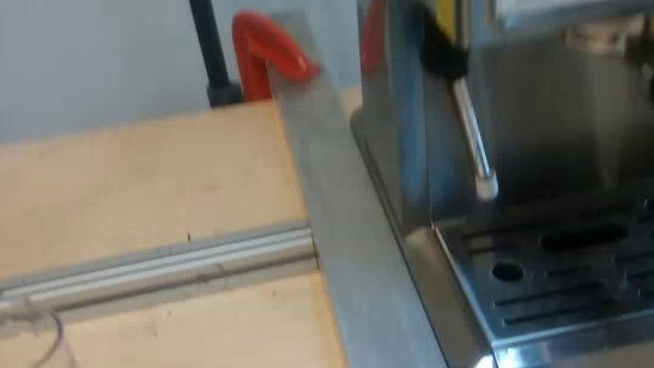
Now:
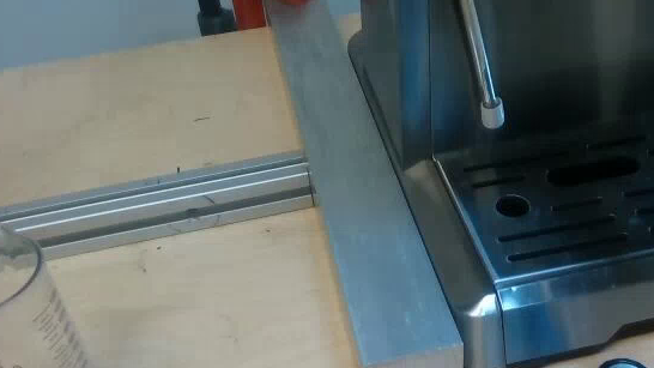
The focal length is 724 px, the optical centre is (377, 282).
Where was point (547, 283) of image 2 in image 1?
[544, 345]
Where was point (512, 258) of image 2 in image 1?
[508, 321]
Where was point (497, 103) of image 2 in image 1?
[491, 175]
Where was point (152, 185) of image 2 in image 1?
[164, 252]
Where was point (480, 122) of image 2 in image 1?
[476, 193]
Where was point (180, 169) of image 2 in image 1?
[190, 237]
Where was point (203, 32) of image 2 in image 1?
[211, 103]
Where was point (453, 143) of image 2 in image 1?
[450, 211]
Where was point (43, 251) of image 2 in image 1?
[60, 318]
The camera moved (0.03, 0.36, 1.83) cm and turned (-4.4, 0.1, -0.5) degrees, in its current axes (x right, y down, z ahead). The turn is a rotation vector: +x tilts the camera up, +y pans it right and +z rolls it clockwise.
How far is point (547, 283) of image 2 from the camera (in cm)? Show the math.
Match in image 1: (544, 345)
Lens distortion: small
Without the rotation = (544, 345) rotated by (4.4, -0.1, 0.5) degrees = (542, 291)
Parallax in y = 291 - 283 = 8 px, too small to triangulate
Depth by eye ≈ 36.6 cm
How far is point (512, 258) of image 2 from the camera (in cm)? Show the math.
Match in image 1: (508, 321)
Lens distortion: small
Without the rotation = (508, 321) rotated by (4.4, -0.1, 0.5) degrees = (506, 266)
Parallax in y = 266 - 258 = 8 px, too small to triangulate
Depth by eye ≈ 38.0 cm
